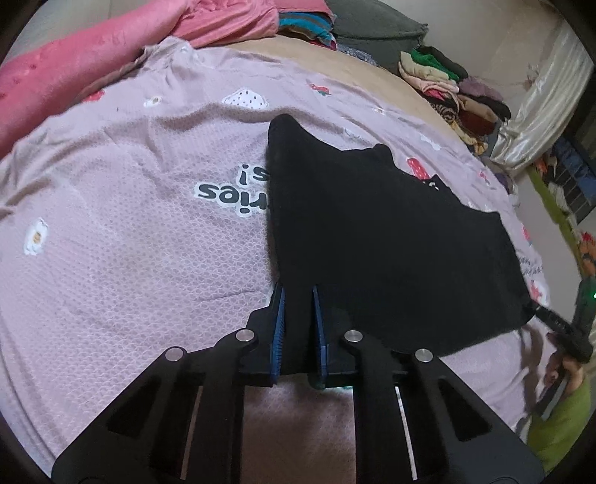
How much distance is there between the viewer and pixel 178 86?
27.1cm

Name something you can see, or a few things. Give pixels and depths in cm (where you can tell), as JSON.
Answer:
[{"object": "pink blanket", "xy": [67, 75]}, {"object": "pink strawberry-print bedsheet", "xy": [130, 231], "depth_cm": 13.5}, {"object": "small black garment", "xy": [387, 238], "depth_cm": 19.0}]

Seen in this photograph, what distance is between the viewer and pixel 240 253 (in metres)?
0.159

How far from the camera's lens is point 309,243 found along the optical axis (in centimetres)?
15.7

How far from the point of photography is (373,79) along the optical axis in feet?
2.769

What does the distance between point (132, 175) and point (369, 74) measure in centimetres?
118.9

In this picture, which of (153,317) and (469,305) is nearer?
(153,317)

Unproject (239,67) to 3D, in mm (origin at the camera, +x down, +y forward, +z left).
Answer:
(-350, 368, 121)

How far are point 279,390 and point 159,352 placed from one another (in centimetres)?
7.5

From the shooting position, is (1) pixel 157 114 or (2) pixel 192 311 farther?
(1) pixel 157 114

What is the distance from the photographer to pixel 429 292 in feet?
0.572

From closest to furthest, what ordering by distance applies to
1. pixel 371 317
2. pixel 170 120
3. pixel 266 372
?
pixel 266 372, pixel 371 317, pixel 170 120

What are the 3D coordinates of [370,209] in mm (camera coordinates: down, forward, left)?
(-25, 203, -67)

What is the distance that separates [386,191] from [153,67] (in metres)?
0.498

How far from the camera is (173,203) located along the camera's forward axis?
15.8 cm

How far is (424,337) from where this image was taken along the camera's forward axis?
15.7 centimetres

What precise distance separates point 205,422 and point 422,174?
0.411 m

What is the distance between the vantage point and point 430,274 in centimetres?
18.8
